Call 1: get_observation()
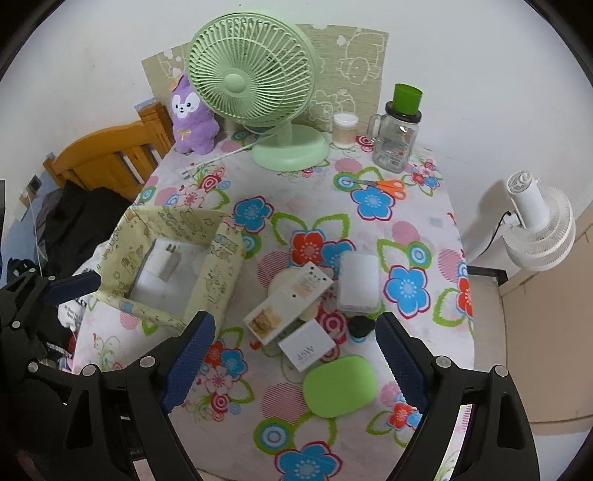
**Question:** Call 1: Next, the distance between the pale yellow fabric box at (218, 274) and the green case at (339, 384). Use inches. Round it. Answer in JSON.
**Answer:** {"value_in": 8}

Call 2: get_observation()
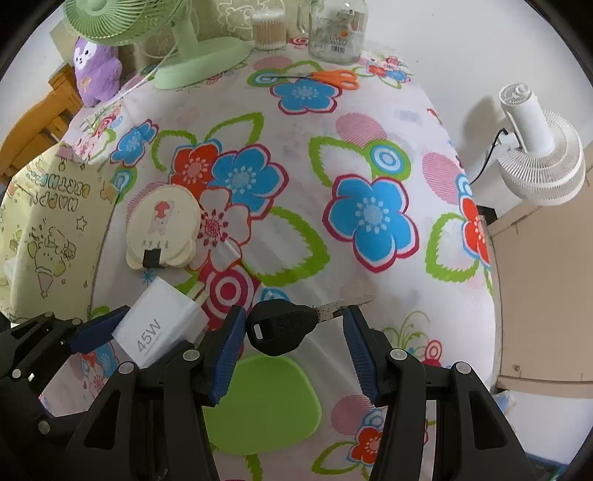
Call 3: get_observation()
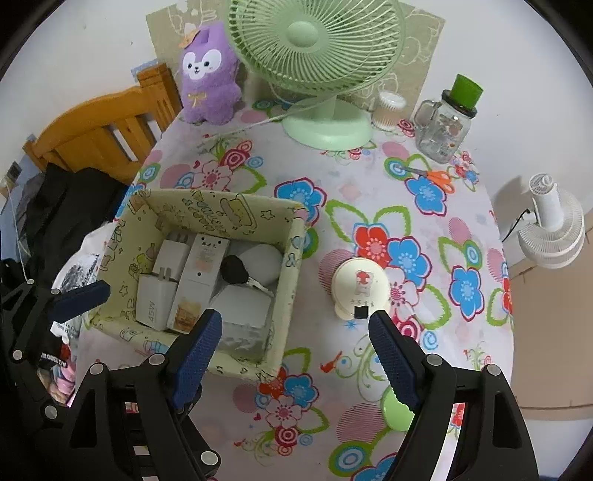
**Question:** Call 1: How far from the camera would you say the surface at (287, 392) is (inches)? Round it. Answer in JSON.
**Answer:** {"value_in": 10}

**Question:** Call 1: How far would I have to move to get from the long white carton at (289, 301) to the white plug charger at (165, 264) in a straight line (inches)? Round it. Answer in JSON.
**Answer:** {"value_in": 8}

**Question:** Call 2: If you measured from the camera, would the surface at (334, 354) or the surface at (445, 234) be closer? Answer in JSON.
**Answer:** {"value": "surface at (334, 354)"}

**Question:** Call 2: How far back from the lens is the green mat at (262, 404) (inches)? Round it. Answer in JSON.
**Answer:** {"value_in": 5}

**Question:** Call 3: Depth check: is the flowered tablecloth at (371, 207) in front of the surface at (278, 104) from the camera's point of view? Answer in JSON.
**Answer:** {"value": true}

